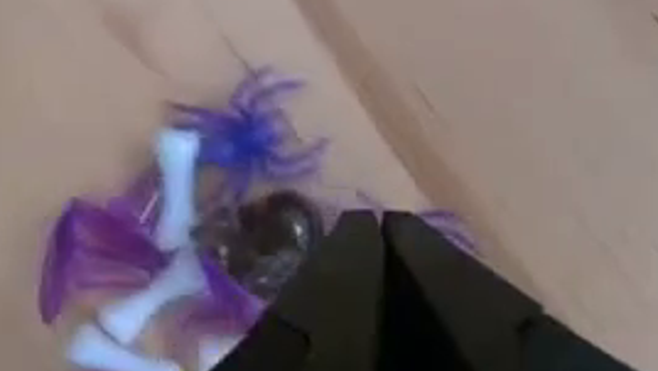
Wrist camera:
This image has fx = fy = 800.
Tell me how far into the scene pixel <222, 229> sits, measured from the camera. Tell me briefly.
16.4 centimetres, roughly.
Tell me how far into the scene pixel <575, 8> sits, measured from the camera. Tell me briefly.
15.7 centimetres, roughly.
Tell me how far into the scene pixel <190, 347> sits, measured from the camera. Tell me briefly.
16.9 centimetres, roughly.
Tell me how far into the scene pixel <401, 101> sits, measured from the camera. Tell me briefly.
16.2 centimetres, roughly.
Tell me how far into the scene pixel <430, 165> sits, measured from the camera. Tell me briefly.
16.3 centimetres, roughly.
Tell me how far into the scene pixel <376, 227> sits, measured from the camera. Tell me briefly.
9.9 centimetres, roughly.
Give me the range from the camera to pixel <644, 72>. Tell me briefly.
Depth: 15.7 centimetres.
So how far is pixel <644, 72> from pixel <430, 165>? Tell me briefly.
Straight line: 4.6 centimetres.
